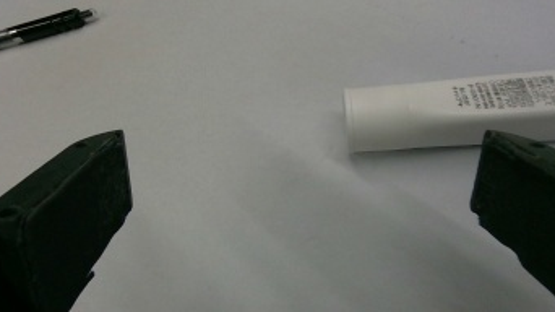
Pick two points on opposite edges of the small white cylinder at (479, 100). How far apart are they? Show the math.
True size ≈ 2.0 cm
Edges: (477, 78), (482, 135)
Apparent size = √((482 − 477)² + (135 − 78)²) = 57 px
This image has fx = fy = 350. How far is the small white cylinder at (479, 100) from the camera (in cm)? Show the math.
Depth = focal length × true size ÷ apparent size = 350 × 2.0 ÷ 57 = 12.3 cm
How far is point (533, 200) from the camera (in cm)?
7.1
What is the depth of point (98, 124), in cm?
18.1
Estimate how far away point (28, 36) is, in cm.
23.6
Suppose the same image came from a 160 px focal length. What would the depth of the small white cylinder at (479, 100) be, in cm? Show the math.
Depth = focal length × true size ÷ apparent size = 160 × 2.0 ÷ 57 = 5.6 cm
